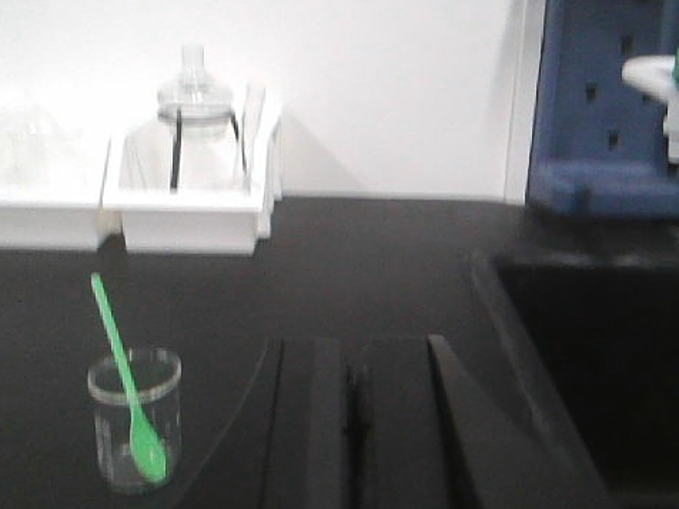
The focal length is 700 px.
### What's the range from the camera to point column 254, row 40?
84.4 cm

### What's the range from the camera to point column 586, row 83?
82.3 cm

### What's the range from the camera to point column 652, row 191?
78.3 cm

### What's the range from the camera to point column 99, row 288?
41.4 cm

